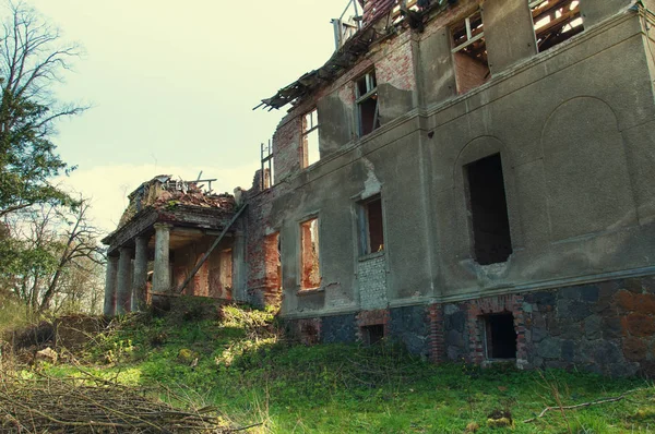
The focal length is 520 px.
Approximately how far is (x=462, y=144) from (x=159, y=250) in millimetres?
11277

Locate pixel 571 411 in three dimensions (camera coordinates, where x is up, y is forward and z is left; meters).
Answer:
(-2.41, 6.44, -3.02)

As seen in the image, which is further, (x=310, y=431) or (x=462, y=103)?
(x=462, y=103)

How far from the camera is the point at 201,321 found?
15.5 metres

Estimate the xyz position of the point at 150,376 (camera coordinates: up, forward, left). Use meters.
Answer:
(-3.41, 11.09, 3.78)

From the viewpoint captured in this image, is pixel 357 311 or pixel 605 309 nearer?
pixel 605 309

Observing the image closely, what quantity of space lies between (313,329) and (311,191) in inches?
155

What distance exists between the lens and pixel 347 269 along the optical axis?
43.5ft

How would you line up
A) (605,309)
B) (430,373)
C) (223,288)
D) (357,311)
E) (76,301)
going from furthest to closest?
(76,301) > (223,288) > (357,311) > (430,373) > (605,309)

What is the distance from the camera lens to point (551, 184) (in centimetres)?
916

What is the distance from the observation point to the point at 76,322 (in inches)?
566

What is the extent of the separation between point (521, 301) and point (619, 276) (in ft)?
5.82

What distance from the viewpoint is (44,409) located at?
5.17m

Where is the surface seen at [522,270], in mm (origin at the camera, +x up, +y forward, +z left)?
(-980, 9438, -3533)

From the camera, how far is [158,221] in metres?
18.1

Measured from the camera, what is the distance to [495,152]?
10.3 m

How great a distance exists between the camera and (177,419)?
511cm

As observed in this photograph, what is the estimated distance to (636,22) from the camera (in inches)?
332

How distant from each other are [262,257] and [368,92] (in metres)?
7.13

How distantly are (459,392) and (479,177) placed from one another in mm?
5311

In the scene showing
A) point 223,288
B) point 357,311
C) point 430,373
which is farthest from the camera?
point 223,288

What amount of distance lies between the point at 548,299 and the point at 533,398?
2.07m

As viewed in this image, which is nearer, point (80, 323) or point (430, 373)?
point (430, 373)
